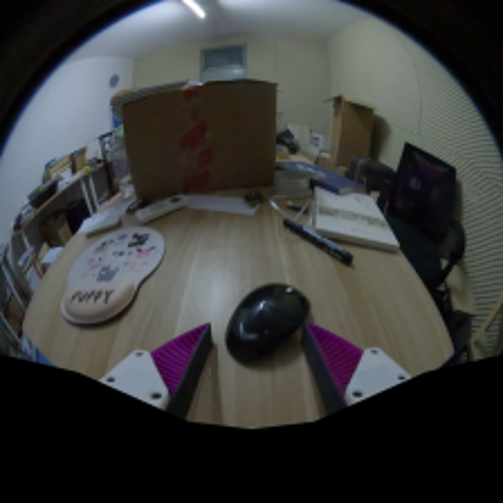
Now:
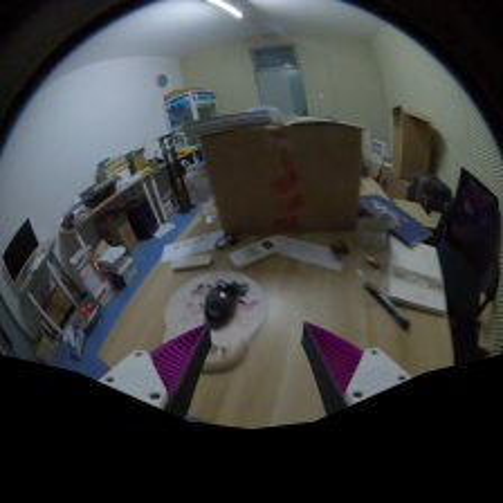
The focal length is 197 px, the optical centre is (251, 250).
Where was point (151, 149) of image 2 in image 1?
[92, 149]
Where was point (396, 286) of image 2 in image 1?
[325, 221]
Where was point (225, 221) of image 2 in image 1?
[138, 186]
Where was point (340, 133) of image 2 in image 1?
[252, 87]
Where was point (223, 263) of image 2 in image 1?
[130, 222]
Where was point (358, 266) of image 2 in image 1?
[275, 210]
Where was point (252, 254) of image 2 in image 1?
[158, 208]
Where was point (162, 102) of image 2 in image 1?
[109, 101]
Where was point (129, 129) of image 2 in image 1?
[75, 129]
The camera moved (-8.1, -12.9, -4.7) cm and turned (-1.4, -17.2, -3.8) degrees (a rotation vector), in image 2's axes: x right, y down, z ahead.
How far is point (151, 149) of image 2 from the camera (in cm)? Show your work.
In image 1: (92, 149)
Lens distortion: too large to triangulate
Depth by eye ≈ 263.1 cm
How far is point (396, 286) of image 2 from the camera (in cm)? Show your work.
In image 1: (325, 221)
Lens distortion: too large to triangulate
Depth by eye ≈ 34.0 cm
